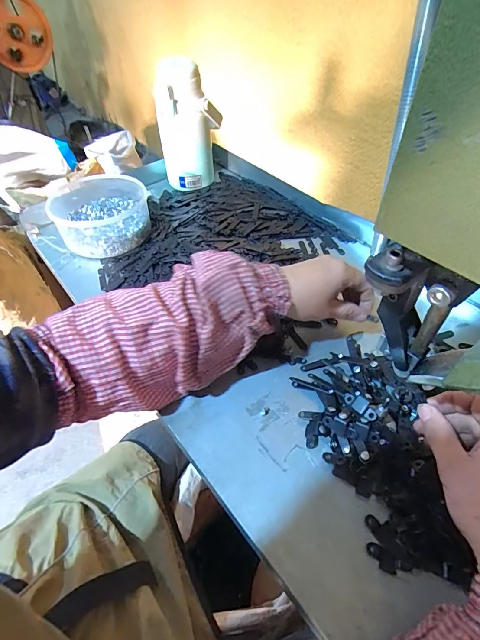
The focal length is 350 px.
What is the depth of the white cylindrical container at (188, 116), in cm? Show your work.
Edges: (178, 57), (201, 188)
Actual span ≈ 23.6 cm
Apparent span = sqrt((201 - 178)^2 + (188 - 57)^2) = 133 px
Distance from the camera = focal length * actual span / apparent span = 350 * 23.6 / 133 = 62.1 cm
